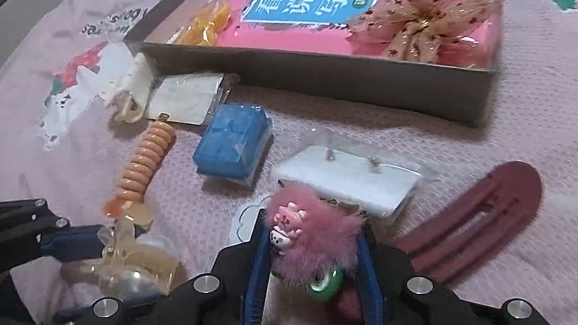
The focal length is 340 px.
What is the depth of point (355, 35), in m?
0.230
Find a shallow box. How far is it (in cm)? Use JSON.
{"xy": [332, 82], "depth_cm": 19.6}
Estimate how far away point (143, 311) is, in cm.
7.0
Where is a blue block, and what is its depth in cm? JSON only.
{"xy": [233, 145], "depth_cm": 17.1}
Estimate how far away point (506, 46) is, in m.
0.199
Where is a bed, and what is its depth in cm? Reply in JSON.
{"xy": [562, 85], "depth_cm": 16.7}
